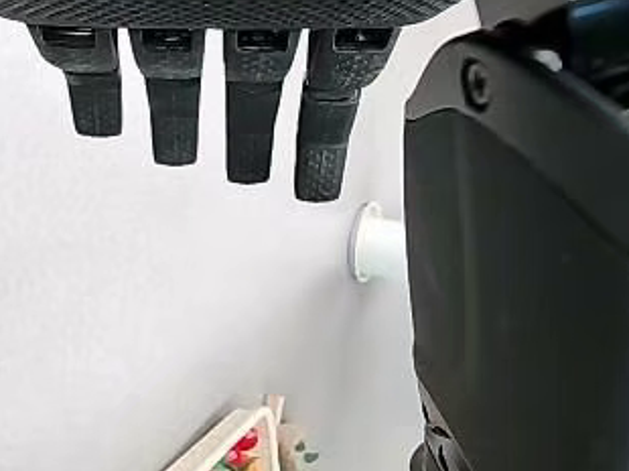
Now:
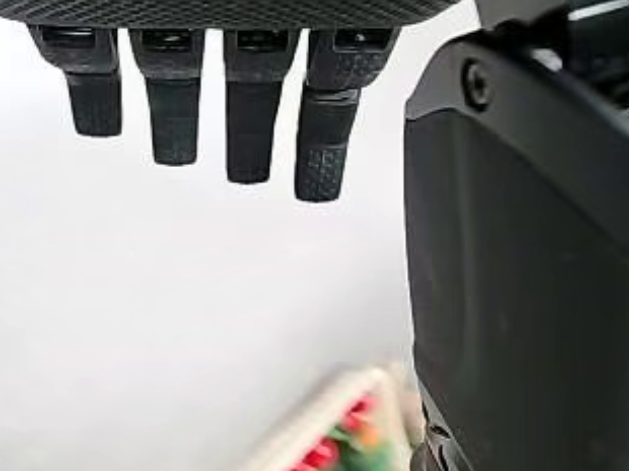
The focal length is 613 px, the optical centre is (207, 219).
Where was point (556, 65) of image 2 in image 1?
on the gripper
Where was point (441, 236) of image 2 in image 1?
on the gripper
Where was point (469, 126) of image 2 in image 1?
on the gripper
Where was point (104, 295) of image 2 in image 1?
[22, 333]
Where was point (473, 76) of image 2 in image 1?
on the gripper
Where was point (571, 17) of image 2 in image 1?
on the gripper
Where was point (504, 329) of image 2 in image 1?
on the gripper
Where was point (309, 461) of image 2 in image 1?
out of view
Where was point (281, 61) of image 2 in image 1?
on the gripper
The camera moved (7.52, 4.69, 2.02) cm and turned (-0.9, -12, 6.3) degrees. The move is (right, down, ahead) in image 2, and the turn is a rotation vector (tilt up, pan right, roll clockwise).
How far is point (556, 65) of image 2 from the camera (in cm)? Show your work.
Same point in image 1: it moves with the camera, so can't triangulate
Estimated depth: about 6.4 cm
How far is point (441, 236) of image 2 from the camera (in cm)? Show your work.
Same point in image 1: it moves with the camera, so can't triangulate
Estimated depth: about 8.8 cm
